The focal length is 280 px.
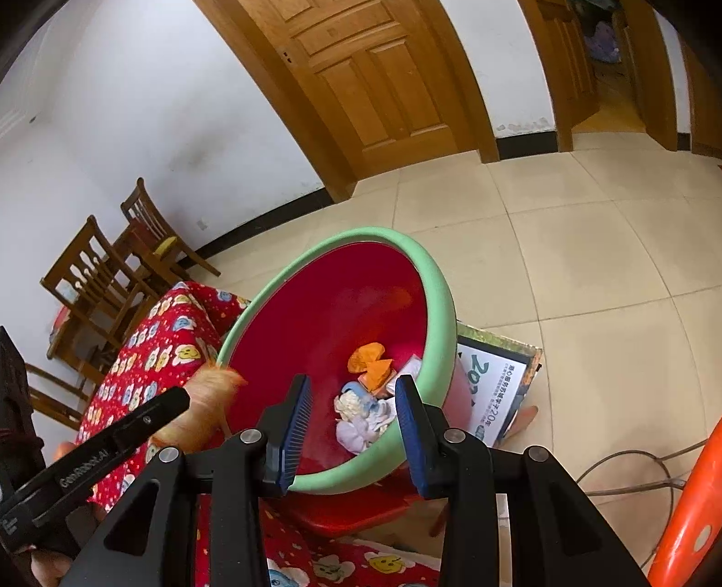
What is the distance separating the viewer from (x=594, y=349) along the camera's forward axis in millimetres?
523

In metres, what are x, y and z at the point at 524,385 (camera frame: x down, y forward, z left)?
(0.127, 0.338, -0.233)

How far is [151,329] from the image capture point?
1.196ft

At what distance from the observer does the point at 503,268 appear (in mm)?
826

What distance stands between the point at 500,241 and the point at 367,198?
2.754ft

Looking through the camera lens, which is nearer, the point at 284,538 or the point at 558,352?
the point at 284,538

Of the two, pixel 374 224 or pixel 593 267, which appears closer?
pixel 593 267

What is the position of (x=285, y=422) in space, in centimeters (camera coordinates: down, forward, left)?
(4.1, 8.1, 2.4)

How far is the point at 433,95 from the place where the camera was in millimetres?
1206

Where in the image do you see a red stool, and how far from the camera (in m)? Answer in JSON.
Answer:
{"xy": [344, 509], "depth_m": 0.195}

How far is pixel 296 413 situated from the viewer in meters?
0.09

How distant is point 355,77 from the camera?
120.0 centimetres

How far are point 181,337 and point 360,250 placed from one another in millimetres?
232

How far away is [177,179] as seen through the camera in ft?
5.30

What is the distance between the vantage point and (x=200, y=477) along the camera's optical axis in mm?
58

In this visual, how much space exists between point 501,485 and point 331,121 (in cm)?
174.7

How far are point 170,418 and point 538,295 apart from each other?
85.7cm

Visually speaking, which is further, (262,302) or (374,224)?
(374,224)
